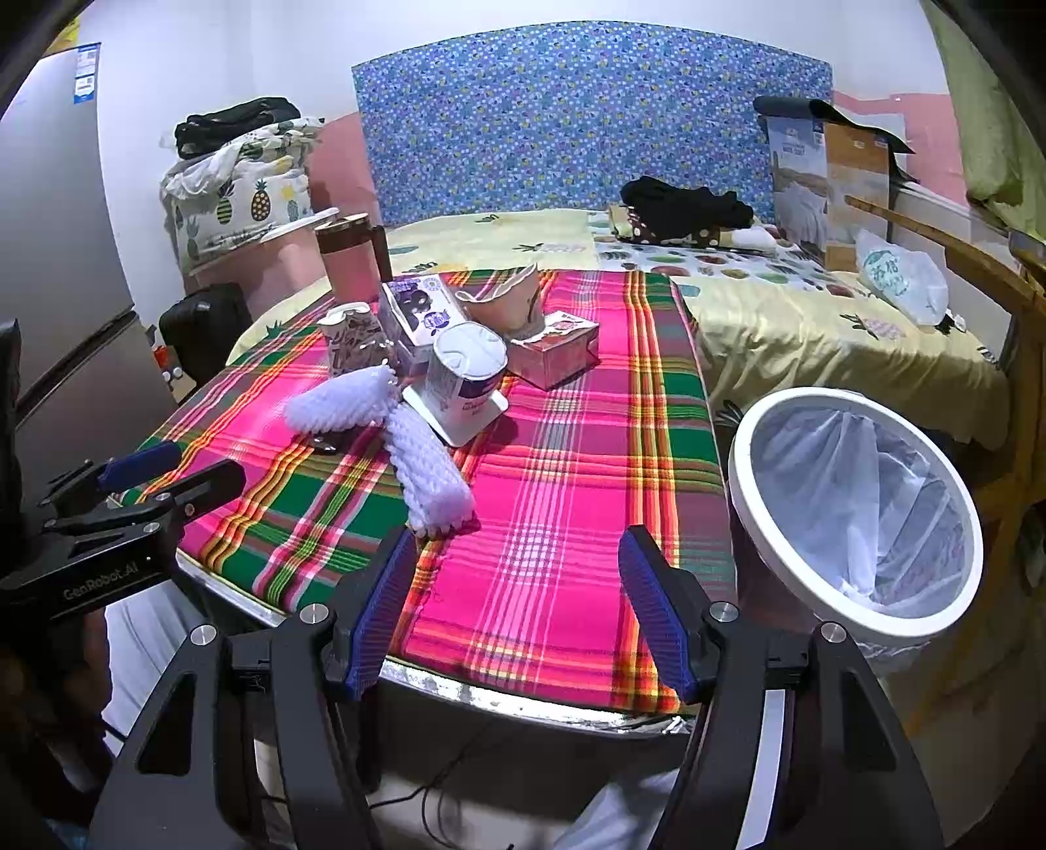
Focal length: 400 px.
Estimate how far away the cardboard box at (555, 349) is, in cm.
34.3
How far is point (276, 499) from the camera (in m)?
0.255
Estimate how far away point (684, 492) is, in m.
0.230
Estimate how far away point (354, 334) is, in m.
0.327
